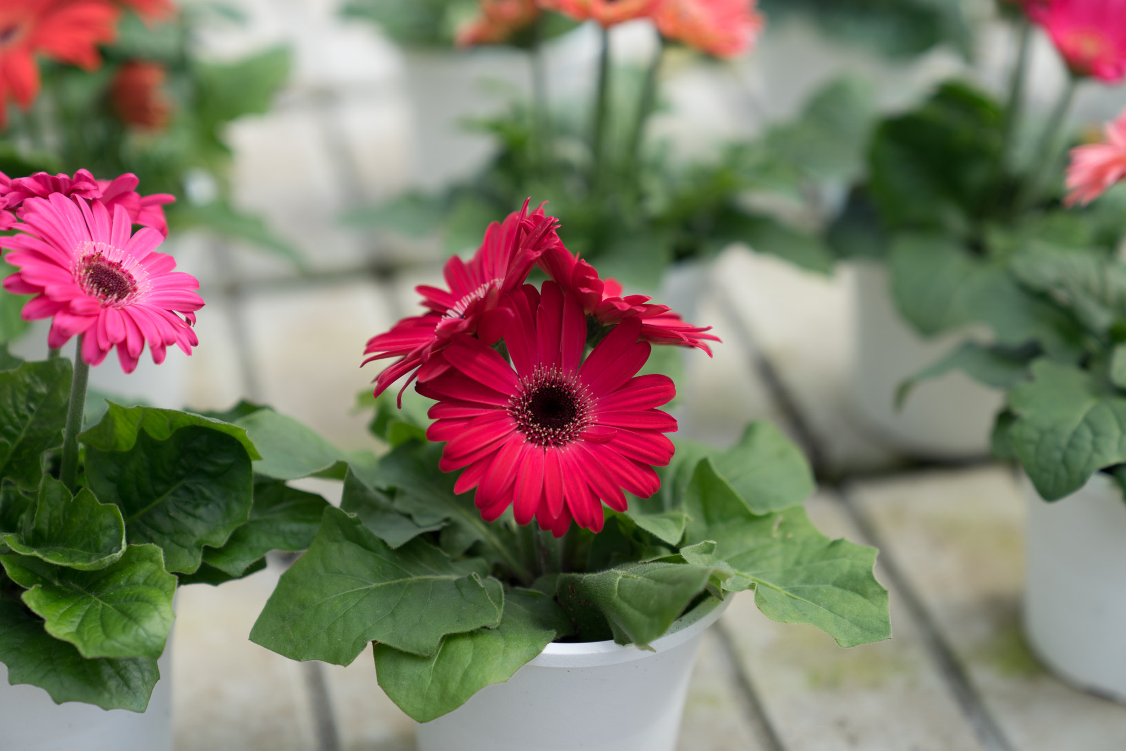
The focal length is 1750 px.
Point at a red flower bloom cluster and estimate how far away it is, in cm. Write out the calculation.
Pixel: (547, 382)
Edges: (456, 260), (625, 506)
Apparent span = sqrt((625 - 456)^2 + (506 - 260)^2) = 298 px
Actual span: about 11.4 cm
Distance from the camera = focal length * actual span / apparent span = 1750 * 11.4 / 298 = 66.9 cm
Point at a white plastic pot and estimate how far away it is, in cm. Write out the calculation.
Pixel: (903, 357)
Edges: (854, 274), (966, 456)
Apparent span = sqrt((966 - 854)^2 + (456 - 274)^2) = 214 px
Actual span: about 12.7 cm
Distance from the camera = focal length * actual span / apparent span = 1750 * 12.7 / 214 = 103.9 cm
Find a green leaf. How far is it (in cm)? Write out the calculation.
Pixel: (371, 598)
Edges: (266, 604), (502, 589)
Apparent span = sqrt((502 - 266)^2 + (604 - 589)^2) = 236 px
Actual span: about 9.4 cm
Distance from the camera = focal length * actual span / apparent span = 1750 * 9.4 / 236 = 69.7 cm
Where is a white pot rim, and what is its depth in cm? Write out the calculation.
Pixel: (632, 651)
Edges: (528, 664), (726, 608)
Apparent span = sqrt((726 - 528)^2 + (664 - 608)^2) = 206 px
Actual span: about 8.2 cm
Distance from the camera = focal length * actual span / apparent span = 1750 * 8.2 / 206 = 69.7 cm
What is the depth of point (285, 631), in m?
0.69
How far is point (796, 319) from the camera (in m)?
1.20
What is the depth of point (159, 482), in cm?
72.7
